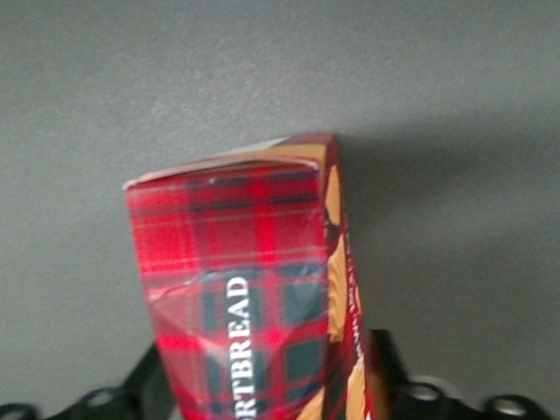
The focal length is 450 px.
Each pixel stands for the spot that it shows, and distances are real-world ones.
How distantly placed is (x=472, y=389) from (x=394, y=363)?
97 millimetres

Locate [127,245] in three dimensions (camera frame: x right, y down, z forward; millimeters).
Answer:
(-67, 15, 202)

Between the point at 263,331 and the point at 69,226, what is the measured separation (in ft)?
0.47

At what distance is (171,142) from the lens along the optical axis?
192 mm

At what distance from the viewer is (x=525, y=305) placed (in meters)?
0.19

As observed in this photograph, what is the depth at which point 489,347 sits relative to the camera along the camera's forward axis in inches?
7.63

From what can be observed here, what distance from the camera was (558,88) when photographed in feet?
0.57

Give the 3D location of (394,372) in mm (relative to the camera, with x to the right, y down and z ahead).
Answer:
(31, 45, 122)

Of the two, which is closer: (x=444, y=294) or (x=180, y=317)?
(x=180, y=317)

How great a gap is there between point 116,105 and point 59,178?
1.65 inches

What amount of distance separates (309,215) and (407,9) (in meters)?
0.13

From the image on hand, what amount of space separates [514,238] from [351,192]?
7.2 centimetres

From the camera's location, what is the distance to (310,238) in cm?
8.9

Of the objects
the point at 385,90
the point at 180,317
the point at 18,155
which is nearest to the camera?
the point at 180,317

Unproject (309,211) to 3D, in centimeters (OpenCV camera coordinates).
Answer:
(0.6, 0.0, 8.8)

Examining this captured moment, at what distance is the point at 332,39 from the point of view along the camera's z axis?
17.9 cm

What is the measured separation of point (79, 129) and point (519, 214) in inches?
7.54

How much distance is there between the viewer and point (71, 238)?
0.20m

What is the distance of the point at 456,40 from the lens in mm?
174

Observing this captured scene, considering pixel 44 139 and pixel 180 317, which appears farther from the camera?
pixel 44 139

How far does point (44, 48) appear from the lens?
0.627 ft

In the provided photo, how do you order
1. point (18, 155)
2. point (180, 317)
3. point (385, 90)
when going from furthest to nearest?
point (18, 155), point (385, 90), point (180, 317)

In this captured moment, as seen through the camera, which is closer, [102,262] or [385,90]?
[385,90]
